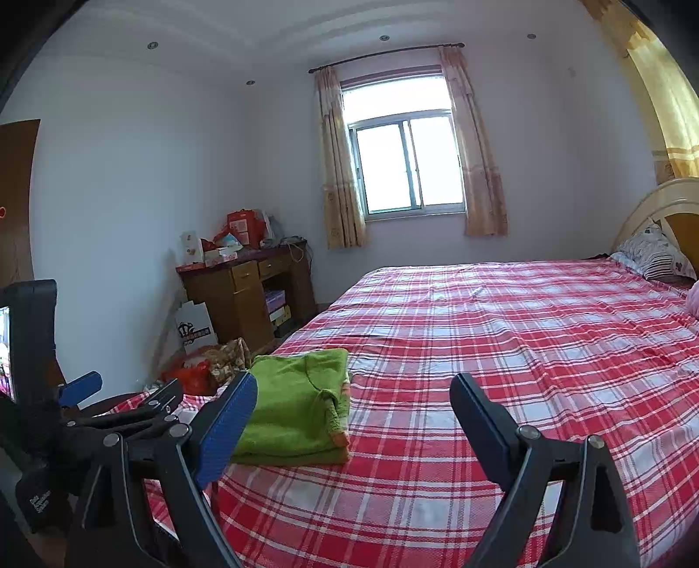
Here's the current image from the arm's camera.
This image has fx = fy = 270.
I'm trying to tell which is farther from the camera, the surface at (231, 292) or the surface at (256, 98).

The surface at (256, 98).

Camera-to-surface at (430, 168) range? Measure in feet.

6.9 ft.

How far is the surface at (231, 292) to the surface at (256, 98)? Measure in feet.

7.7 ft.

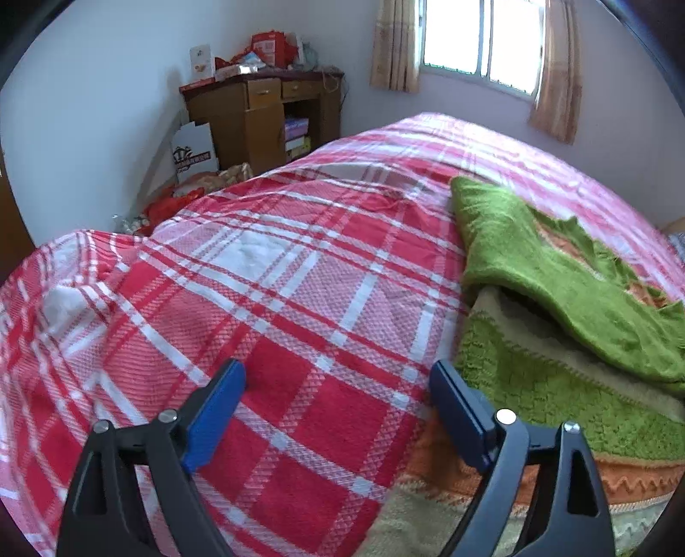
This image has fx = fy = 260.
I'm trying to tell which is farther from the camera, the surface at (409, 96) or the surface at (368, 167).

The surface at (409, 96).

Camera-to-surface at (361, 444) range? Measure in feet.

0.3 ft.

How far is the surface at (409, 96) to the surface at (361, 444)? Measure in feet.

7.1 ft.

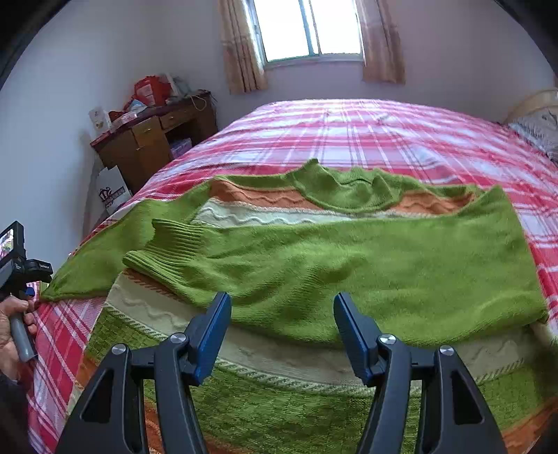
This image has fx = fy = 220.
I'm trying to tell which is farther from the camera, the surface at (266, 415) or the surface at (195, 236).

The surface at (195, 236).

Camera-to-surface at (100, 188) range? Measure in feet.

4.0 ft.

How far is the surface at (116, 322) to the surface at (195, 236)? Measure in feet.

0.4 ft.

